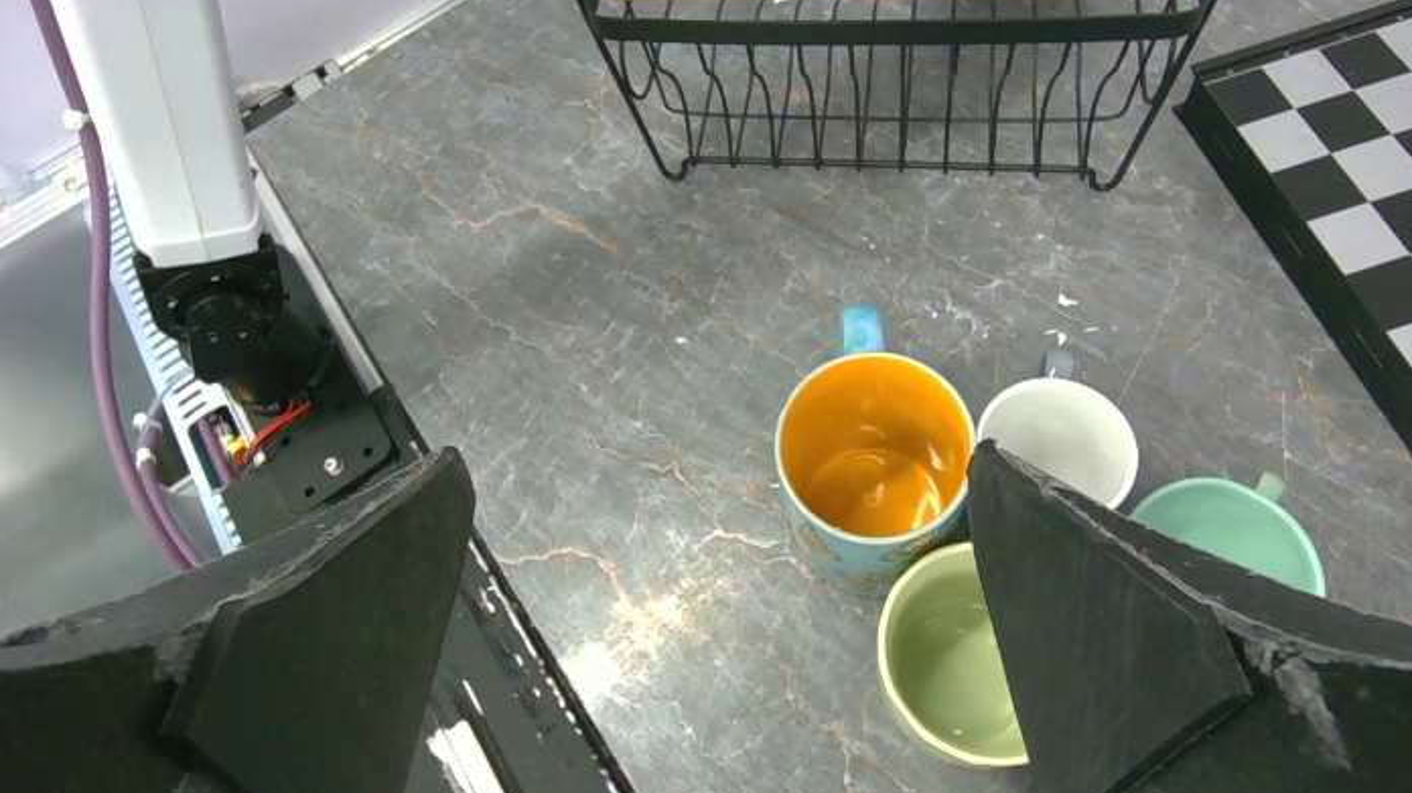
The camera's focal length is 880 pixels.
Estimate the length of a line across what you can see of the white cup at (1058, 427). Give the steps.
Actual size ≈ 6.5 cm
Endpoints: (998, 396), (1137, 467)
Apparent size = √((1137 − 998)² + (467 − 396)²) = 156 px
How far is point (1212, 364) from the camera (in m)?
0.480
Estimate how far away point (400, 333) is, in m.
0.567
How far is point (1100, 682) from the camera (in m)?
0.098
